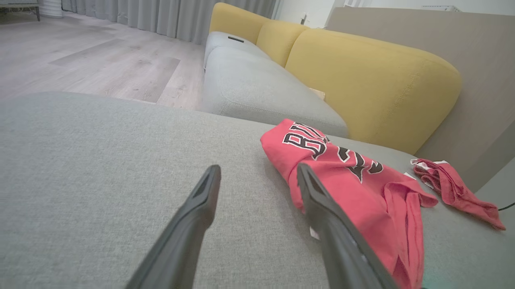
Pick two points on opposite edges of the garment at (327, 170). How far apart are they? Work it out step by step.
Physical size ≈ 25.3 cm
Edge pixels: (272, 128), (423, 245)
Size in pixels = √((423 − 272)² + (245 − 128)²) = 191 px
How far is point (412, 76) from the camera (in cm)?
65.6
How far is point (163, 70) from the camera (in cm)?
167.8
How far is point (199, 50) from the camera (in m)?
2.800
